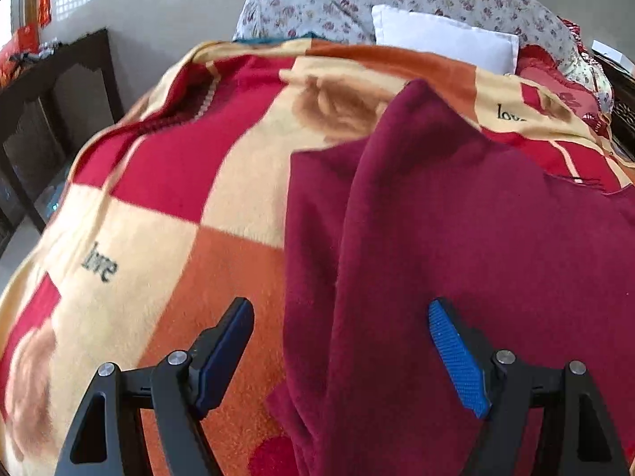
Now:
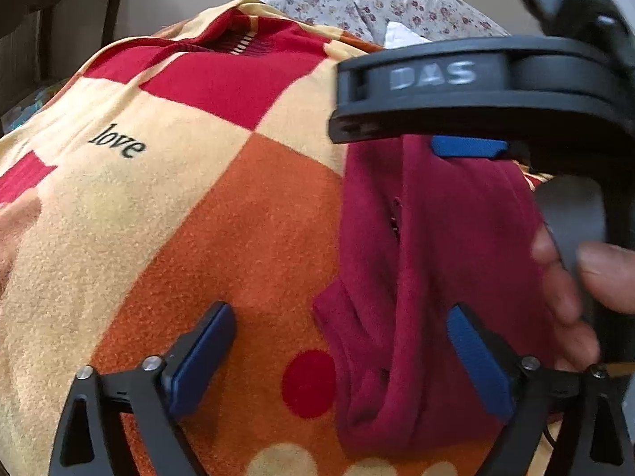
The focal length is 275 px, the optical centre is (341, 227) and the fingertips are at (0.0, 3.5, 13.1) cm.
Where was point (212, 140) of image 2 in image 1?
[167, 244]
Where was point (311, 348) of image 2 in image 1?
[273, 437]
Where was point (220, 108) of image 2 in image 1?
[171, 204]
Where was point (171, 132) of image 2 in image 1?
[135, 243]
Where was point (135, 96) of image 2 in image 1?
[108, 205]
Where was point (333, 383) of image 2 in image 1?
[295, 464]
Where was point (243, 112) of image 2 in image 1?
[189, 204]
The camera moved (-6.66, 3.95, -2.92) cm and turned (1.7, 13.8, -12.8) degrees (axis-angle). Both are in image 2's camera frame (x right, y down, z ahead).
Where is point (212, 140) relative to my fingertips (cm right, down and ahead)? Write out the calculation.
In image 1: (167, 244)
Lens distortion: too large to triangulate
Depth ≈ 14.9 cm
Right of the camera ≈ -7.9 cm
Down from the camera ≈ -5.3 cm
From the fingertips = (right, down, depth) − fingertips = (-7.9, -5.3, 14.9) − (0.0, 3.5, 13.1) = (-7.9, -8.8, 1.8) cm
Between the fingers? no
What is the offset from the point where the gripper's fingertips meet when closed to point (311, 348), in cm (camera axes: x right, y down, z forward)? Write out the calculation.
In image 1: (273, 437)
Lens distortion: too large to triangulate
Depth ≈ 11.6 cm
Right of the camera ≈ -1.4 cm
Down from the camera ≈ 5.5 cm
From the fingertips = (right, down, depth) − fingertips = (-1.4, 5.5, 11.6) − (0.0, 3.5, 13.1) = (-1.4, 2.0, -1.5) cm
Between the fingers? maybe
